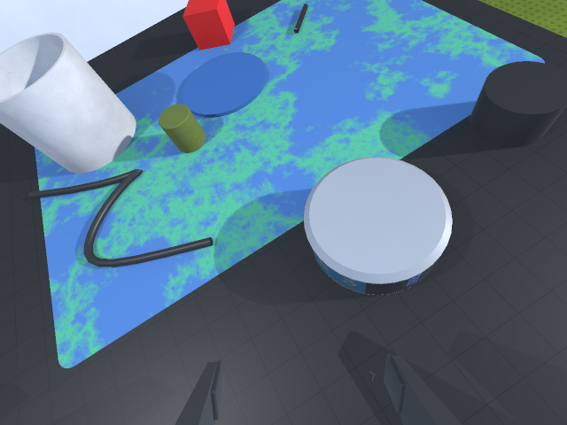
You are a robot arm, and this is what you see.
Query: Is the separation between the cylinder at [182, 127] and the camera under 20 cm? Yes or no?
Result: no
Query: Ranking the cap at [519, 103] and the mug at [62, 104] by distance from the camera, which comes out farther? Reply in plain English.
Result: From the camera's viewpoint, the farther of the cap at [519, 103] and the mug at [62, 104] is the mug.
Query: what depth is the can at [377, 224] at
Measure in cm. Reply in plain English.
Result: The can at [377, 224] is at a depth of 17.2 cm.
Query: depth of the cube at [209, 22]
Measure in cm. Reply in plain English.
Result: In camera coordinates, the cube at [209, 22] has a depth of 33.3 cm.
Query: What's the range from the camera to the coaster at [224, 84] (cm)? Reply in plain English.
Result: In this image, the depth of the coaster at [224, 84] is roughly 31.5 cm.
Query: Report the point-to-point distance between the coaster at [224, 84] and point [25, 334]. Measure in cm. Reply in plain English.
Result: The actual distance between the coaster at [224, 84] and point [25, 334] is close to 27.9 cm.
